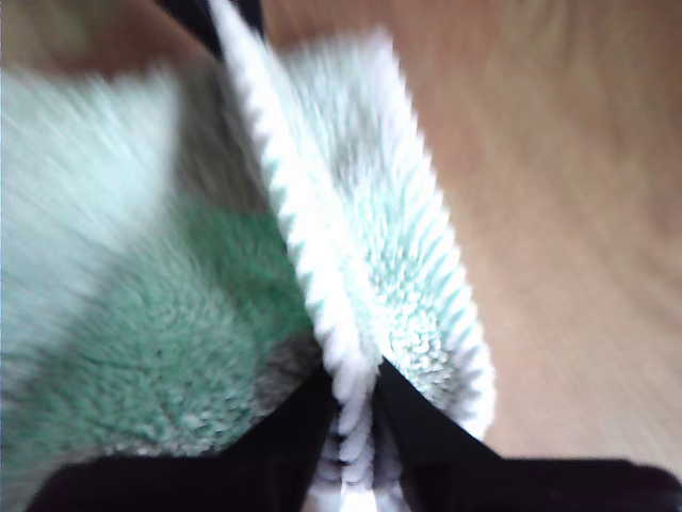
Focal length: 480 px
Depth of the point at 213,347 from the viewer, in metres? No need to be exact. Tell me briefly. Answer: The estimated depth of the point at 213,347 from the camera is 0.14m.
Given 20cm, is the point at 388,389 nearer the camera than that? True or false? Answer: True.
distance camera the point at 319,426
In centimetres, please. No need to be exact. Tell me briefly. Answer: The depth of the point at 319,426 is 9cm.
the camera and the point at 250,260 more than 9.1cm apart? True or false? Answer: True.
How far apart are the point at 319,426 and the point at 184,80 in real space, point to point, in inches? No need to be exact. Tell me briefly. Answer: The real-world distance between the point at 319,426 and the point at 184,80 is approximately 5in.
